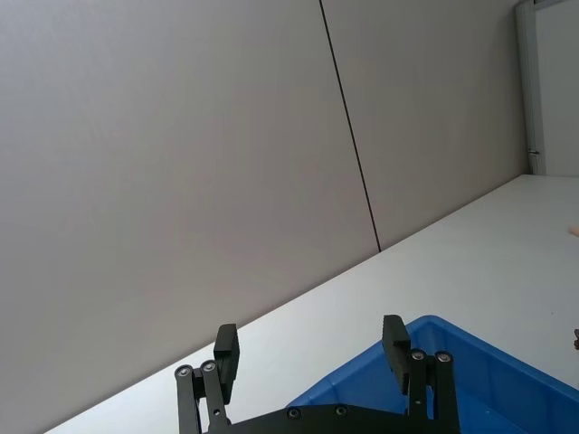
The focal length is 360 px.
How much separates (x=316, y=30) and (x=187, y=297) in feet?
1.428

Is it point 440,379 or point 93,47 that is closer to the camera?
point 440,379

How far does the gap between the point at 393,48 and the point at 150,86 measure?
0.395 m

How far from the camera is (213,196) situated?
0.499 metres

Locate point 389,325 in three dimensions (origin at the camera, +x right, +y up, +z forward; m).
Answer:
(0.048, -0.055, 0.173)

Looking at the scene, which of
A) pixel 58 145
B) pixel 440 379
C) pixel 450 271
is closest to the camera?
pixel 440 379

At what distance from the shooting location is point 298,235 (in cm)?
56.9

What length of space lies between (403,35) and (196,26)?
1.130ft

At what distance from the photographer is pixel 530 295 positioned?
0.437 meters

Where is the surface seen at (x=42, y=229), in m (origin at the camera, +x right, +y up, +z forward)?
(-0.291, -0.021, 0.413)

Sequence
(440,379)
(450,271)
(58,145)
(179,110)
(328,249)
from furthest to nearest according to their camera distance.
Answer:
(328,249) → (450,271) → (179,110) → (58,145) → (440,379)

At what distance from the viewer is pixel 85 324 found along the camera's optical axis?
0.443m

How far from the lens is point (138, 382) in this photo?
0.477 meters

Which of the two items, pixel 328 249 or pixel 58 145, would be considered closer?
pixel 58 145

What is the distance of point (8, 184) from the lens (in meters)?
0.398

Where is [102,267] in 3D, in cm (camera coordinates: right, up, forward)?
(-23.6, -7.0, 44.4)

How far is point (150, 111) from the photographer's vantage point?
453mm

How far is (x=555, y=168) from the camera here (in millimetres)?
705

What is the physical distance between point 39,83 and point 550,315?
63.5 cm

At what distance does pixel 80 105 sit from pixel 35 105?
0.145 feet

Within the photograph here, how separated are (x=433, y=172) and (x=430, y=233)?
119 millimetres

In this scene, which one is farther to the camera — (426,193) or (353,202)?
(426,193)

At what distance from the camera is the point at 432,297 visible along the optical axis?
1.594ft
